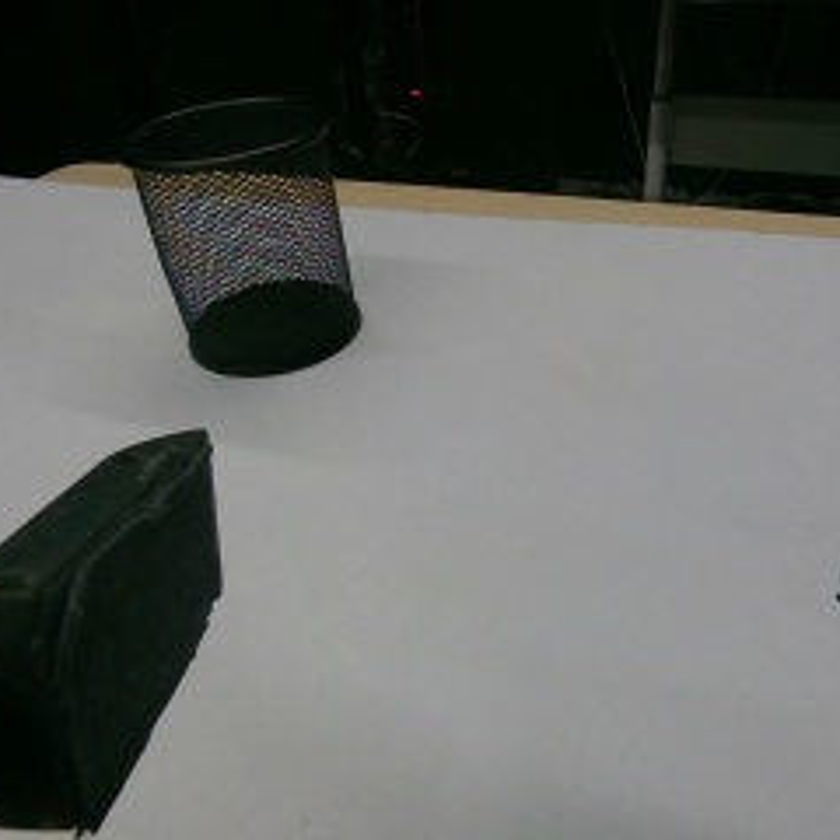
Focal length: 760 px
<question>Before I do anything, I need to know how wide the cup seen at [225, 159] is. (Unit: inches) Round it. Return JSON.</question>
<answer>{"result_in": 3}</answer>
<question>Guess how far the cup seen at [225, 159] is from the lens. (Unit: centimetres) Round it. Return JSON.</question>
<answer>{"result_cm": 28}</answer>
